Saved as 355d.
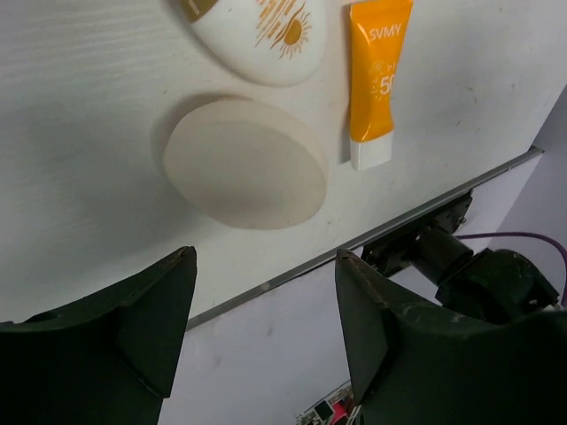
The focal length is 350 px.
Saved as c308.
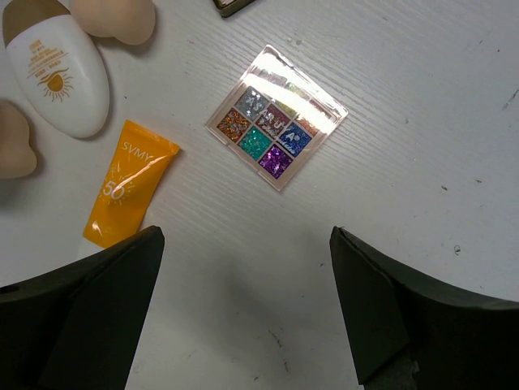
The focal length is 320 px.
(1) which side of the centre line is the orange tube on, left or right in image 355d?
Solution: right
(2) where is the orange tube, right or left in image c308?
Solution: left
